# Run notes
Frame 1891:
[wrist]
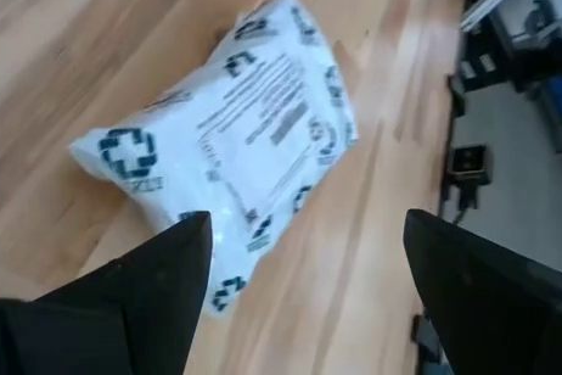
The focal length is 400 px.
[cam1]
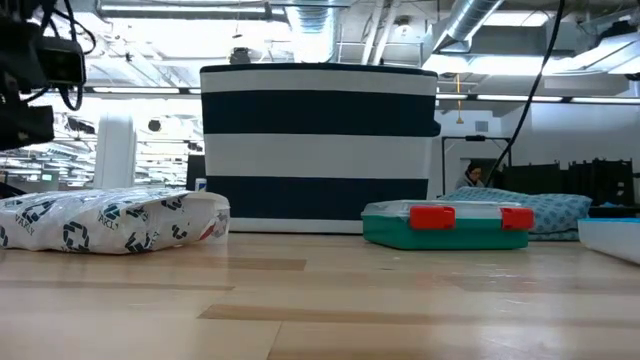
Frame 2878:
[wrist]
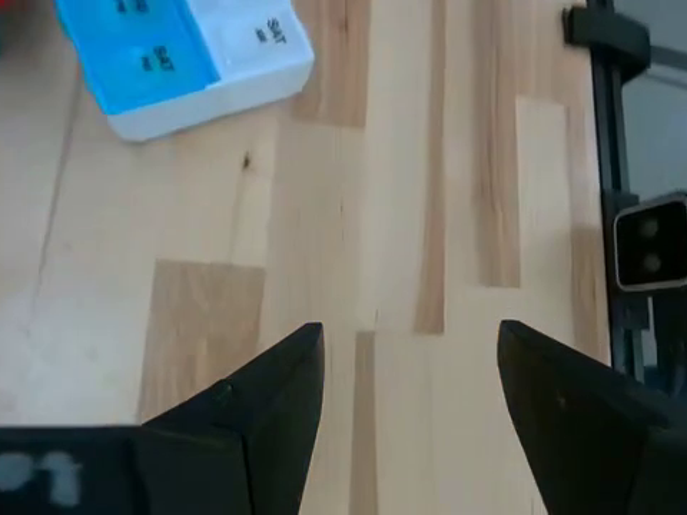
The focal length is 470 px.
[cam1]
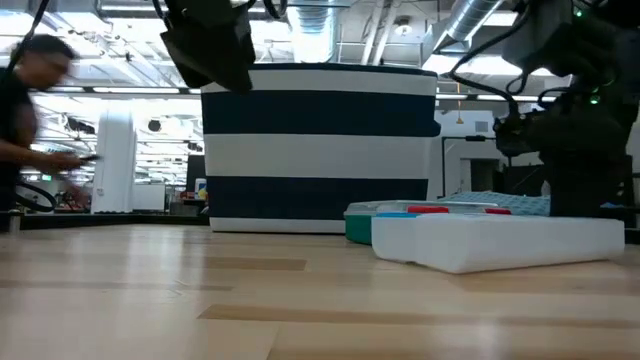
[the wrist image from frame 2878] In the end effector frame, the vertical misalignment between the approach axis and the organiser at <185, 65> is 7cm up.
